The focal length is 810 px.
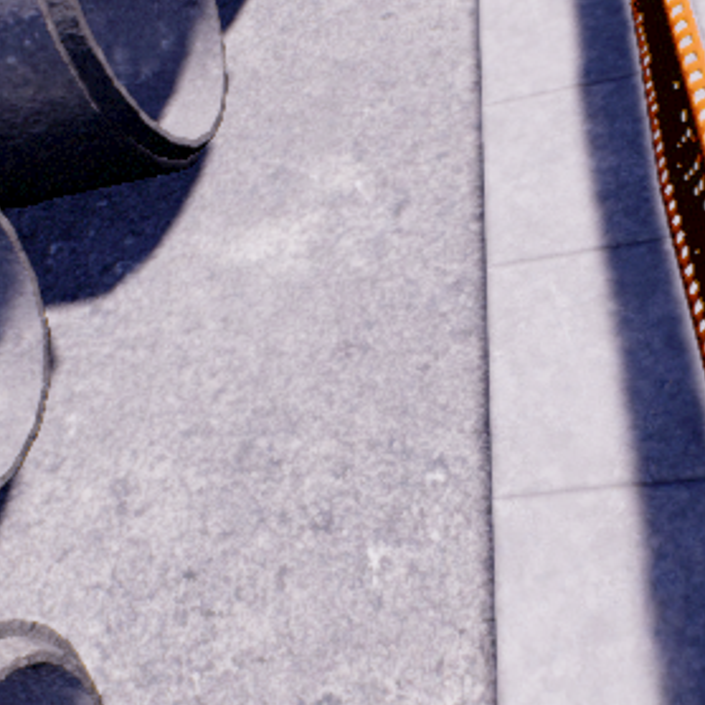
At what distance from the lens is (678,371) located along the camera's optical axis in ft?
10.6

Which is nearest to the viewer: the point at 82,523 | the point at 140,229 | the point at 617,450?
the point at 617,450

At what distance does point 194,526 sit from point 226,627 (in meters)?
0.55

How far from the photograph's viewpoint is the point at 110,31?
20.3ft

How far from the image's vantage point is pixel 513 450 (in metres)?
3.30

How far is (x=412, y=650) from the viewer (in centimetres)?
311

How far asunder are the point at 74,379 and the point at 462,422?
7.57 feet

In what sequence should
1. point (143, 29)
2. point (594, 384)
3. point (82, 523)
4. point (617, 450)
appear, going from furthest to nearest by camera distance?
point (143, 29) > point (82, 523) > point (594, 384) > point (617, 450)

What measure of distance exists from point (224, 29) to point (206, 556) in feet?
14.6

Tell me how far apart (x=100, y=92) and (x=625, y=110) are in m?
2.82

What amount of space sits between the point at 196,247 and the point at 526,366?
7.80ft

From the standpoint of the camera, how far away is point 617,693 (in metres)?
2.62

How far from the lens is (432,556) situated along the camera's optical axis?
3307mm

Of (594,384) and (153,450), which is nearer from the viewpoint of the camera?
(594,384)

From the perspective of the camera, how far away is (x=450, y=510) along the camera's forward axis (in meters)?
3.40

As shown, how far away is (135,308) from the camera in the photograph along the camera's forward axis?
4.89 m

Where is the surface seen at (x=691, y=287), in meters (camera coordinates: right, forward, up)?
(1.50, 3.46, 0.28)

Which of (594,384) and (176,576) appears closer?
(594,384)

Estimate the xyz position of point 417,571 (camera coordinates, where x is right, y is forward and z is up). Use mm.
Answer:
(278, 3292, -908)

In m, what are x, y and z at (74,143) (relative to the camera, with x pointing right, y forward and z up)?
(-1.54, 4.81, 1.17)

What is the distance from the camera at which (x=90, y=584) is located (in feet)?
12.6

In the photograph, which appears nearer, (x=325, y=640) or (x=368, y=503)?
(x=325, y=640)

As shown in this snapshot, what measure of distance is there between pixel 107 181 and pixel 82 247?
455 millimetres
